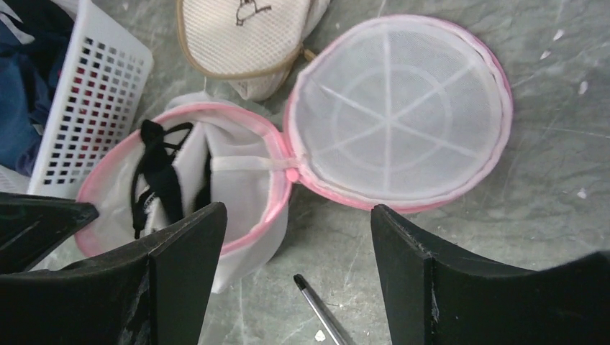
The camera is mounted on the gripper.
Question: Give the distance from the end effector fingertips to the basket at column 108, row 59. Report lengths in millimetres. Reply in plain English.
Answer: From the fingertips, the distance to the basket at column 108, row 59 comes to 322 millimeters.

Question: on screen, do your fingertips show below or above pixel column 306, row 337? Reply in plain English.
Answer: The fingertips appear above pixel column 306, row 337 in the image.

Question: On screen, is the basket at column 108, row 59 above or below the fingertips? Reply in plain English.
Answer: The basket at column 108, row 59 appears above the fingertips in the photo.

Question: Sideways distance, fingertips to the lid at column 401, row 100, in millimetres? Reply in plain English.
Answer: Measured sideways from the fingers, the position of the lid at column 401, row 100 is 72 millimeters to the right.

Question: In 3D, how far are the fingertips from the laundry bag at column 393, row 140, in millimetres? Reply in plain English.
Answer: Right now, the laundry bag at column 393, row 140 is 111 millimeters from the gripper tips.

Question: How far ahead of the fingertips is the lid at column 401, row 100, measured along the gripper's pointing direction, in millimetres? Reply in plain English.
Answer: The approach-axis offset between the TCP and the lid at column 401, row 100 is 106 millimeters.

